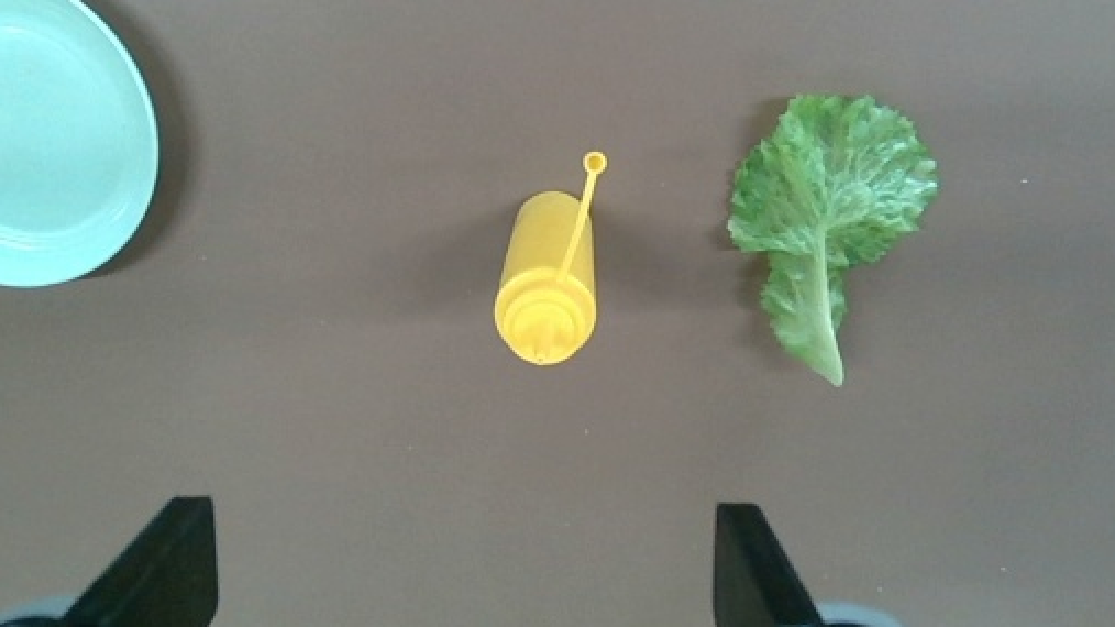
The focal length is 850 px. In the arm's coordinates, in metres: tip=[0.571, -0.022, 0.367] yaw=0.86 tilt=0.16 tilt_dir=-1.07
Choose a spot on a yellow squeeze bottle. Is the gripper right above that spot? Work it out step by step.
Yellow squeeze bottle: at (546, 306)
Spot straight below the gripper: (537, 153)
Gap right in the picture ≈ 0.009 m
Gap up in the picture ≈ -0.041 m
Picture right, in the arm's axes = (cos(yaw), sin(yaw)) = (cos(0.86), sin(0.86)) = (0.652, 0.758)
Picture up, in the arm's axes = (-sin(yaw), cos(yaw)) = (-0.758, 0.652)
Move = gap right × picture right + gap up × picture up = 0.009 × (0.652, 0.758) + (-0.041) × (-0.758, 0.652) = (0.037, -0.020) m
Target = tip + move = (0.571, -0.022) + (0.037, -0.020) = (0.608, -0.042) m
Distance to move = √(0.037² + (-0.020)²) = 0.042 m
Lined up (within 0.02 m)? 0.042 ≥ 0.02, so no
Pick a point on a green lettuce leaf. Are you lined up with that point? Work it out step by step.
Green lettuce leaf: at (843, 181)
Spot straight below the gripper: (537, 153)
Gap right in the picture ≈ 0.181 m
Gap up in the picture ≈ -0.013 m
Picture right, in the arm's axes = (cos(yaw), sin(yaw)) = (cos(0.86), sin(0.86)) = (0.652, 0.758)
Picture up, in the arm's axes = (-sin(yaw), cos(yaw)) = (-0.758, 0.652)
Move = gap right × picture right + gap up × picture up = 0.181 × (0.652, 0.758) + (-0.013) × (-0.758, 0.652) = (0.128, 0.129) m
Target = tip + move = (0.571, -0.022) + (0.128, 0.129) = (0.699, 0.107) m
Distance to move = √(0.128² + 0.129²) = 0.182 m
Lined up (within 0.02 m)? 0.182 ≥ 0.02, so no
